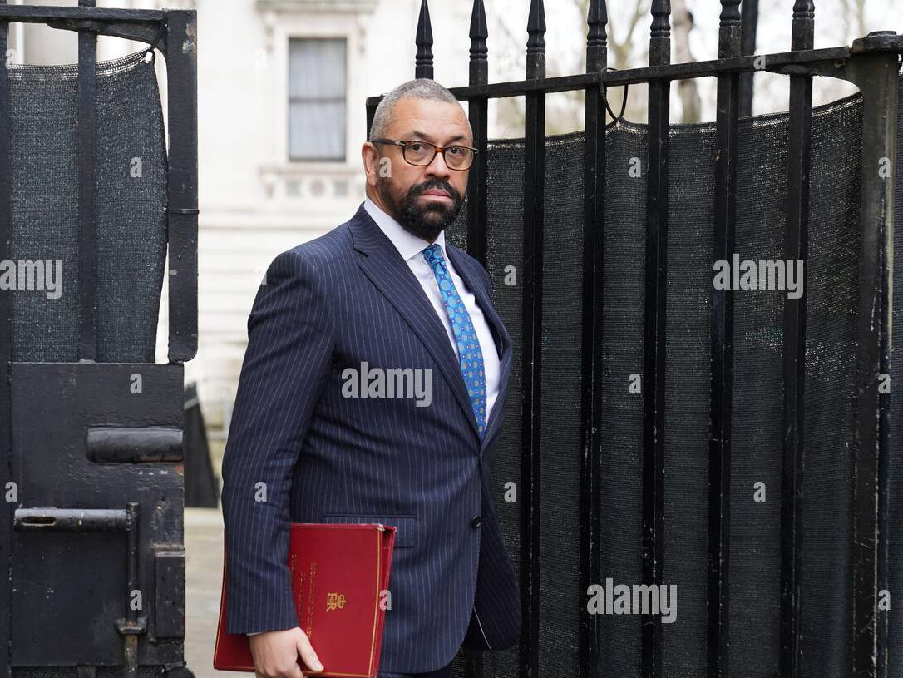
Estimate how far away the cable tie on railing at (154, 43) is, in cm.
340.6
